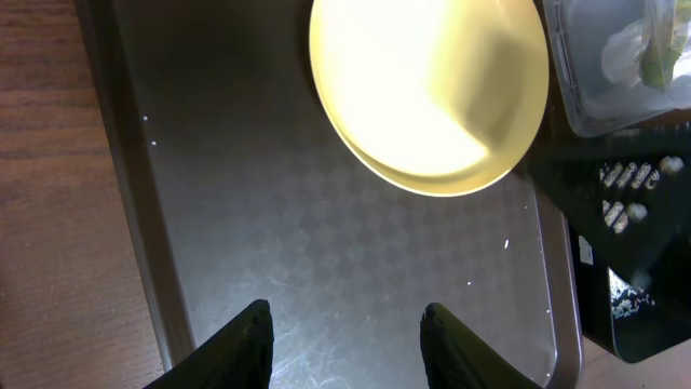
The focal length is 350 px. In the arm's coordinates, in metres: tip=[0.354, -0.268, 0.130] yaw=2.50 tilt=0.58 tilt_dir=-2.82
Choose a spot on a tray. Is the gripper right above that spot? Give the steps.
Tray: at (267, 220)
Spot straight below the gripper: (272, 250)
Error right in the picture ≈ -0.003 m
Error up in the picture ≈ 0.019 m
Picture right, in the arm's axes = (cos(yaw), sin(yaw)) = (cos(2.50), sin(2.50)) = (-0.801, 0.598)
Picture up, in the arm's axes = (-sin(yaw), cos(yaw)) = (-0.598, -0.801)
Move = error right * picture right + error up * picture up = -0.003 * (-0.801, 0.598) + 0.019 * (-0.598, -0.801) = (-0.009, -0.017) m
Goal = tip + move = (0.354, -0.268) + (-0.009, -0.017) = (0.345, -0.285) m
Length of the move = sqrt((-0.009)^2 + (-0.017)^2) = 0.019 m
Lined up (within 0.02 m)? 0.019 < 0.02, so yes
